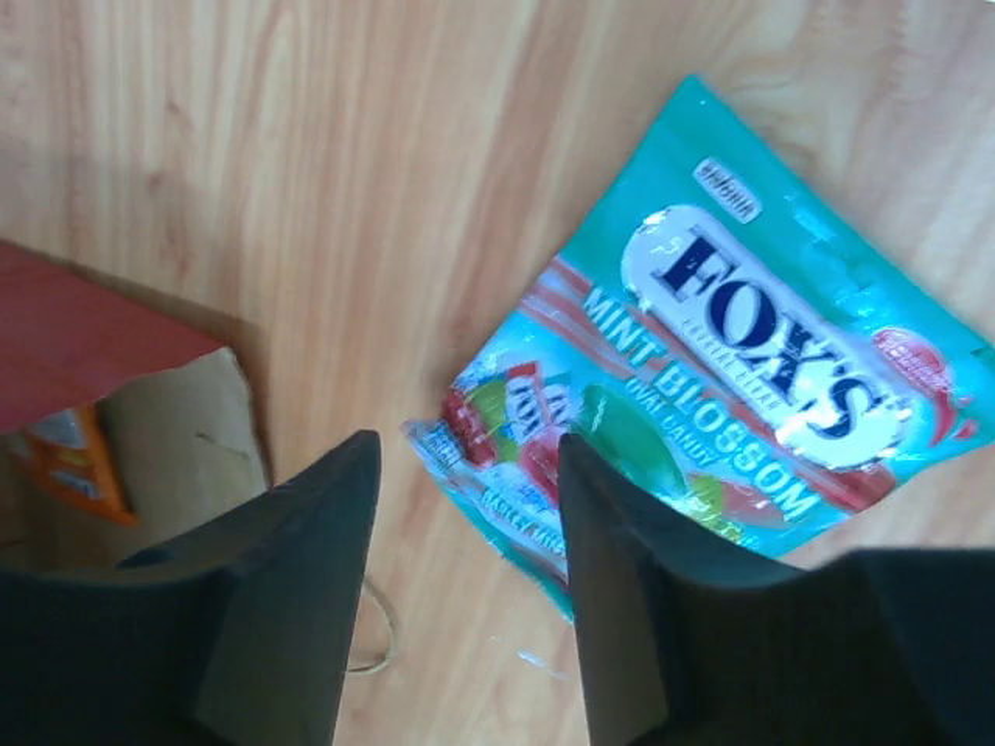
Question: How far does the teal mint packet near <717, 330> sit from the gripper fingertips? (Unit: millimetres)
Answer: Approximately 94 mm.

